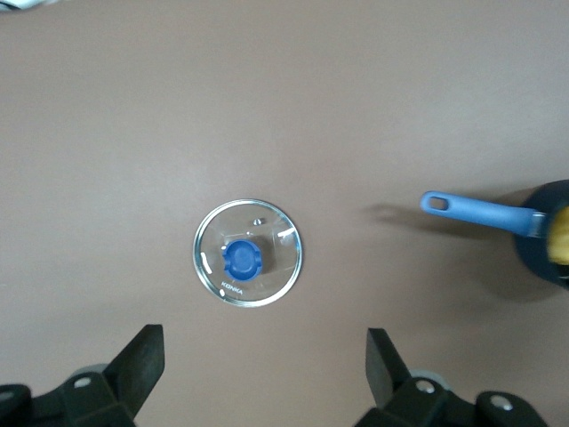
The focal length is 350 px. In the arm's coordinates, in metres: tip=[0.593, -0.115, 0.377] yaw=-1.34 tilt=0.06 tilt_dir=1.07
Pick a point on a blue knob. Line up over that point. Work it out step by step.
Blue knob: at (242, 253)
Spot straight below the gripper: (292, 245)
Error right in the image: about -0.071 m
Error up in the image: about -0.005 m
Image right, in the arm's axes = (cos(yaw), sin(yaw)) = (cos(-1.34), sin(-1.34)) = (0.229, -0.973)
Image up, in the arm's axes = (-sin(yaw), cos(yaw)) = (0.973, 0.229)
Move = error right * image right + error up * image up = -0.071 * (0.229, -0.973) + (-0.005) * (0.973, 0.229) = (-0.021, 0.068) m
Goal = tip + move = (0.593, -0.115) + (-0.021, 0.068) = (0.572, -0.047) m
Length of the move = sqrt((-0.021)^2 + 0.068^2) = 0.071 m
Lined up to begin with (within 0.02 m)? 0.071 >= 0.02, so no
